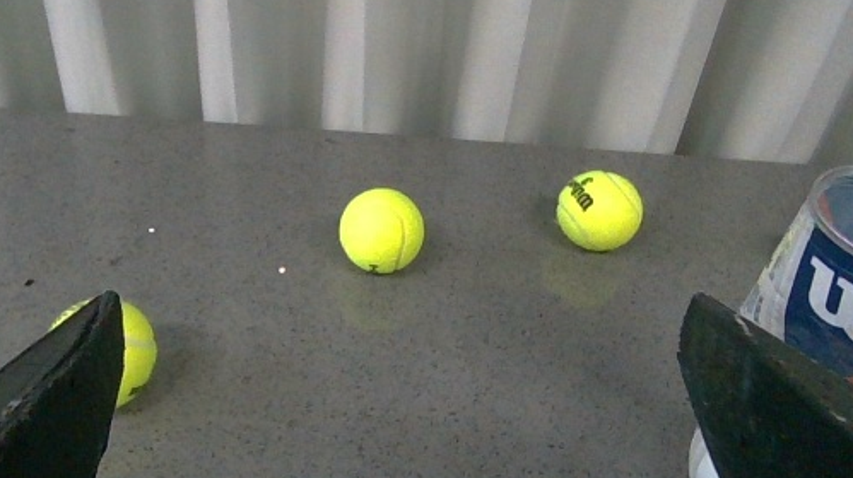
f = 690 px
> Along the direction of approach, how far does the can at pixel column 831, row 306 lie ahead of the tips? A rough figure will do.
14 centimetres
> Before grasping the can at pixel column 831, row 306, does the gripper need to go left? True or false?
False
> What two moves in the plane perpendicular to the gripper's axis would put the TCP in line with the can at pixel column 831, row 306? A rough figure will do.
20 centimetres right; 12 centimetres down
